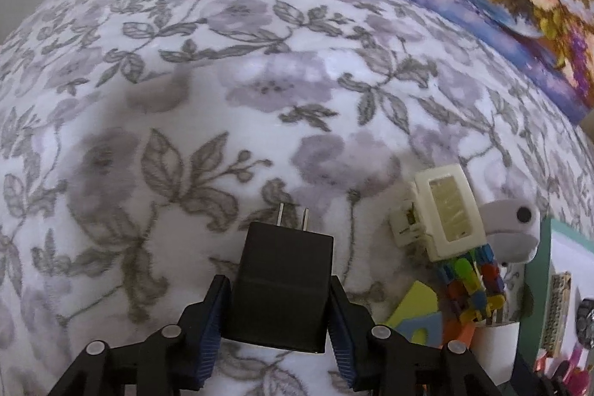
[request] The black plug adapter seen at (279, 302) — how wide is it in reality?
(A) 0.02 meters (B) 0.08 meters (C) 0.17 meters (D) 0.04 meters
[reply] (D)
